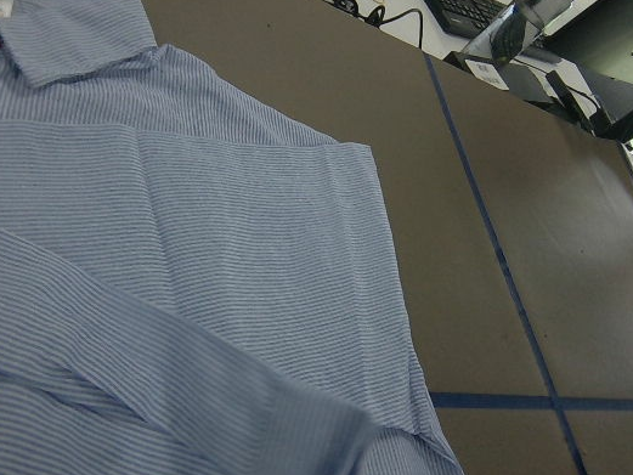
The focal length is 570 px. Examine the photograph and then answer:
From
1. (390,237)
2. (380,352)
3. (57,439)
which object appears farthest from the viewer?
(390,237)

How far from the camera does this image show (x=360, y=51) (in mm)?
552

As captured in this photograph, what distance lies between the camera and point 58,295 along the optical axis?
0.813ft

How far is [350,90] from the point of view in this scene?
1.649 feet

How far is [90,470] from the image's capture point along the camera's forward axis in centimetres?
21.8

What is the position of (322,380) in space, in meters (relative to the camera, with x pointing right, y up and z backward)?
(0.003, -0.079, -0.311)

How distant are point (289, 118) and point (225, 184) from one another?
10.2cm

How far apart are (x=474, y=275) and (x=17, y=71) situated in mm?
353

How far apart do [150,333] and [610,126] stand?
3.209ft

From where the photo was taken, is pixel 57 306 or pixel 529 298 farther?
pixel 529 298

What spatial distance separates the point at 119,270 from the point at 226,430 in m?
0.093

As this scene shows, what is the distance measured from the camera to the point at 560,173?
2.250ft

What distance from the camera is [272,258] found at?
34.0 cm

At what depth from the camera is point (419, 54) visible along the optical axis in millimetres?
629

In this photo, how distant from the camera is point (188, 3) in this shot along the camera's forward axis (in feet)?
1.412

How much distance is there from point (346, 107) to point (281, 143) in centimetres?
10.4

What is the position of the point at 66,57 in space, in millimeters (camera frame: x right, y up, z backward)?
(-145, 105, -324)

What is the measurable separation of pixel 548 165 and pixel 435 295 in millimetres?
341

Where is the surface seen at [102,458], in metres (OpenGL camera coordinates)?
(-0.086, -0.089, -0.223)

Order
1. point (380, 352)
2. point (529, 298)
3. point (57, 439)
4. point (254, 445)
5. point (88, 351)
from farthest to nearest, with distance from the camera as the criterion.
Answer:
1. point (529, 298)
2. point (380, 352)
3. point (254, 445)
4. point (88, 351)
5. point (57, 439)

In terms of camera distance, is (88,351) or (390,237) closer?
(88,351)

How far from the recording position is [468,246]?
479mm

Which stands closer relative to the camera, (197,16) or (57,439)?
(57,439)
